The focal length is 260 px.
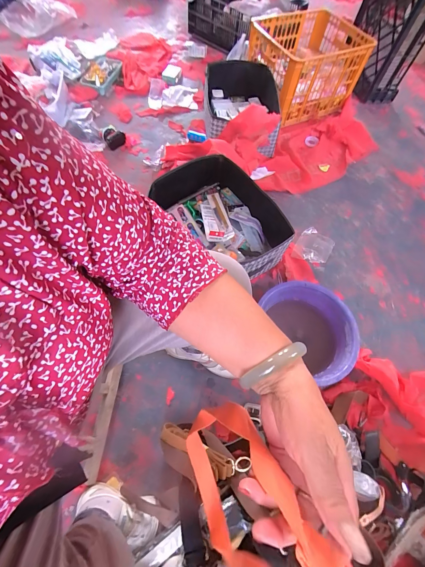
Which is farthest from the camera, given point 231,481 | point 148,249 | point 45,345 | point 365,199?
point 365,199

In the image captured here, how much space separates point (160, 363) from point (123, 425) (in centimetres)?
17.9

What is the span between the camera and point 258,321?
260mm

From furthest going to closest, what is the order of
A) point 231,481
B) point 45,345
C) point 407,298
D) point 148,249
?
1. point 407,298
2. point 231,481
3. point 148,249
4. point 45,345

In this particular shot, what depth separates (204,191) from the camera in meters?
1.023

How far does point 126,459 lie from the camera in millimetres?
661

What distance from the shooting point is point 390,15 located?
4.027 ft

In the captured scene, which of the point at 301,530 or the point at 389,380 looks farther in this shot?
the point at 389,380

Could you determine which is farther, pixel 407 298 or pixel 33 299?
pixel 407 298

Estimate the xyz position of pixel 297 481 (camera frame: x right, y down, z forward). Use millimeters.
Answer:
(72, 168, 223)

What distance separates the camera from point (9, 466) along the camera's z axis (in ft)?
0.614

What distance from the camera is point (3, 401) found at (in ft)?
0.601

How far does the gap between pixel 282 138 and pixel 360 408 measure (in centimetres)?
118.2

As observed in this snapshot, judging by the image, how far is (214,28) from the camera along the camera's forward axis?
6.588 ft

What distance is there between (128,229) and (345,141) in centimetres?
145.4

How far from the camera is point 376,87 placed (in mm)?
1386

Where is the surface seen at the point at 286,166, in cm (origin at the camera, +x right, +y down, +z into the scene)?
(33.1, -52.1, 117.3)

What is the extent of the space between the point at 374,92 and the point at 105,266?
1821mm

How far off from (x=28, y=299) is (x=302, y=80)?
1.481 metres

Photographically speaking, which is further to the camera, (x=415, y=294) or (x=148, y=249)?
(x=415, y=294)

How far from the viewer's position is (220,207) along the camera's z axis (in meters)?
0.964

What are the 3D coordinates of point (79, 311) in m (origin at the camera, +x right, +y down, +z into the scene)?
(-0.127, 0.027, 0.251)

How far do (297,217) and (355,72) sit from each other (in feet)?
2.718
